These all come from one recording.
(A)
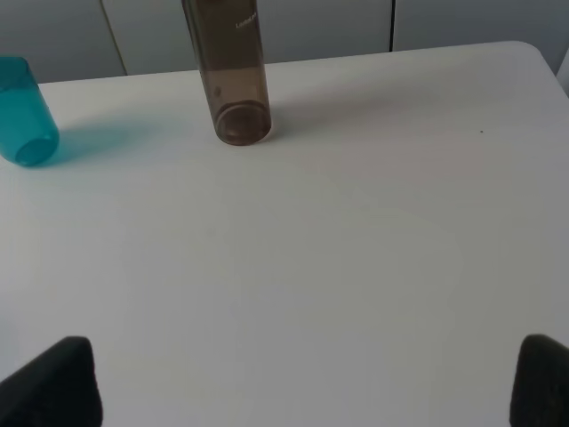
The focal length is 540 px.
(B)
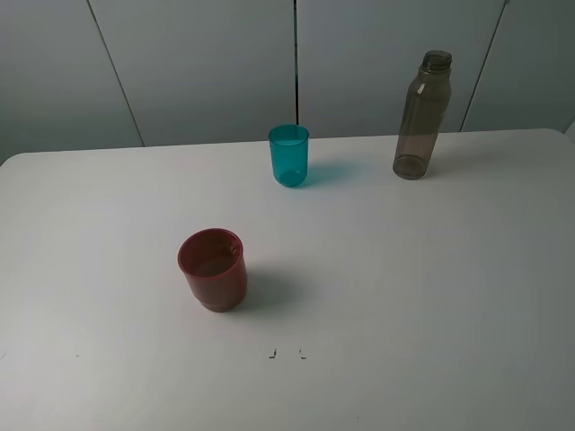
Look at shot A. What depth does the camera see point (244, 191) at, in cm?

The camera depth at point (244, 191) is 45.5 centimeters.

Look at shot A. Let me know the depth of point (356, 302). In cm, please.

The camera depth at point (356, 302) is 36.1 centimeters.

